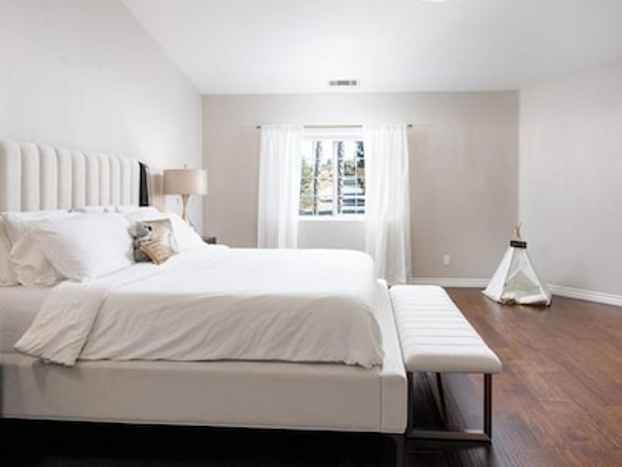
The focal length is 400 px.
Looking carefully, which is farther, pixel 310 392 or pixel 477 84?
pixel 477 84

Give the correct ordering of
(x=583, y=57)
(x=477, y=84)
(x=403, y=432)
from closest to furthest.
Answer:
(x=403, y=432) < (x=583, y=57) < (x=477, y=84)

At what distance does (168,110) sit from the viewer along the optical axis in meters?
4.24

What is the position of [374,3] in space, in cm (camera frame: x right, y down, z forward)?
(53, -189, 314)

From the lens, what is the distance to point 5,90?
240 cm

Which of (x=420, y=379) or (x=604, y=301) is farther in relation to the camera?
(x=604, y=301)

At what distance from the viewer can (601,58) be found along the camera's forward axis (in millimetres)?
3665

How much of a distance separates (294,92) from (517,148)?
2.80 metres

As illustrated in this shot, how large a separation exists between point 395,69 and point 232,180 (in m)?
2.39

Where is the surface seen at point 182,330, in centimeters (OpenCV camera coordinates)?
(-52, 39, 173)

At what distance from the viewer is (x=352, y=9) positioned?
3.23m

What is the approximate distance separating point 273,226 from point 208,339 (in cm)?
330

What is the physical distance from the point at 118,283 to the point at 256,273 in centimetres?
64

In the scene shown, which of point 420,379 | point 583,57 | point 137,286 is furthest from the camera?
point 583,57

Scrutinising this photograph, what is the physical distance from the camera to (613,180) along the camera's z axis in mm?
3775

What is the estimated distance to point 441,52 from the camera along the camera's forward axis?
383cm

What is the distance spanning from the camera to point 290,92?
4.87m

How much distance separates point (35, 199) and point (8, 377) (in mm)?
1053

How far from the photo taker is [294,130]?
192 inches

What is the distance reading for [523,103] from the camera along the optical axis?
448 centimetres

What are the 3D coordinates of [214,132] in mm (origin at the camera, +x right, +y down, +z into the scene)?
(-1197, -1292, 5087)

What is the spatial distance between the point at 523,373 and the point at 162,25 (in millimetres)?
4055

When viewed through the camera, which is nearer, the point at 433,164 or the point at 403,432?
the point at 403,432
